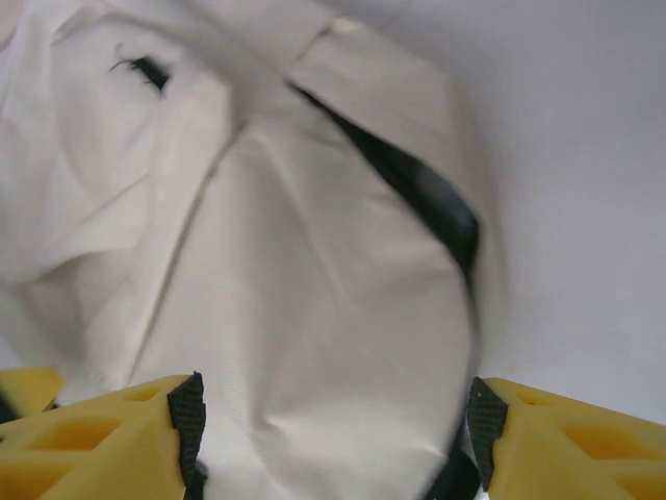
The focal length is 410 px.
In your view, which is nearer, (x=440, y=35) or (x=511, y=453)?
(x=511, y=453)

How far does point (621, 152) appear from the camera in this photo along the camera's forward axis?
7.31 inches

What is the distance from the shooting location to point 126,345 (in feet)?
0.810

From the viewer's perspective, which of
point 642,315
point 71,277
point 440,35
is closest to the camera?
point 642,315

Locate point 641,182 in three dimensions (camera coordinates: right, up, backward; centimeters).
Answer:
(14.0, 2.9, -18.2)

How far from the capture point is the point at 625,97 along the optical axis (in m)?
0.185

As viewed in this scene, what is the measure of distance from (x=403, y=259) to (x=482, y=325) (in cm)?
6.1

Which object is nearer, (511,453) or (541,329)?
(511,453)

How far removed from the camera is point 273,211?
0.200 metres

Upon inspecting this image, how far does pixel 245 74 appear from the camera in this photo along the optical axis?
8.92 inches

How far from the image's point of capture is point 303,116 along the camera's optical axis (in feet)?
0.726

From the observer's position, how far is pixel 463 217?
0.202 metres

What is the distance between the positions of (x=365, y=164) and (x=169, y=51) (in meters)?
0.126

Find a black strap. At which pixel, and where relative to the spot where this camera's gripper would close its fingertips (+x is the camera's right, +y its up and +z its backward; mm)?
(437, 203), offset (54, 57, -115)

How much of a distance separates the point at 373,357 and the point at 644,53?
183mm

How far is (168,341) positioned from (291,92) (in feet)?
0.513

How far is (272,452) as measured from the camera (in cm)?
17.3

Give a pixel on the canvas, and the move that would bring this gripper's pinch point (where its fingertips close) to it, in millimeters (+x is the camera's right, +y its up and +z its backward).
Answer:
(312,313), offset (-10, 4, -97)

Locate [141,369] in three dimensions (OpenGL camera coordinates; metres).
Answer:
(-0.114, -0.073, -0.245)
